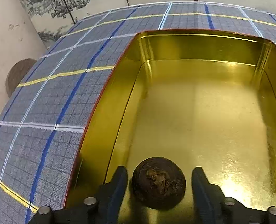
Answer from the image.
<question>Report the depth value at the dark wrinkled round fruit at pixel (x=158, y=182). Give it in meters.</question>
<answer>0.097 m.</answer>
<question>Tell me: the spot at (x=32, y=112) or the spot at (x=156, y=87), which is nearer the camera?</question>
<answer>The spot at (x=156, y=87).</answer>
<question>How far apart, point to point, are the dark wrinkled round fruit at pixel (x=158, y=182) and the spot at (x=212, y=92) in meters?</question>
<answer>0.118 m.</answer>
<question>Tell me how far into the scene the spot at (x=241, y=144) sits, measured from the camera. Give it in meters.</question>
<answer>0.121 m.</answer>
<question>Find out if the spot at (x=148, y=80) is farther than 0.4 m from the camera
True or false?</question>
<answer>False.</answer>
<question>Judge whether the spot at (x=199, y=153) lies more than 0.061 m away from the camera. True or false?</question>
<answer>True.</answer>
<question>Give the depth of the spot at (x=212, y=92) relative to the camera. Give it in meters.</question>
<answer>0.163 m.</answer>
